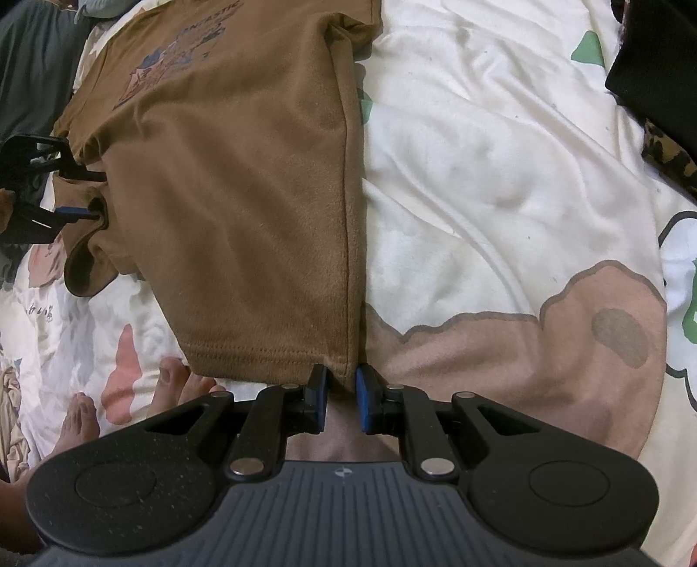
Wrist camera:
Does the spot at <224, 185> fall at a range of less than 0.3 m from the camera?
Yes.
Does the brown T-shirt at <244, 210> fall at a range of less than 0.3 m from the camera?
Yes.
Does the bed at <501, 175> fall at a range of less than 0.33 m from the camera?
Yes.
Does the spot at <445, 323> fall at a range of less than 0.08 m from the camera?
No.
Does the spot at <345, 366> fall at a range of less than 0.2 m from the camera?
Yes.
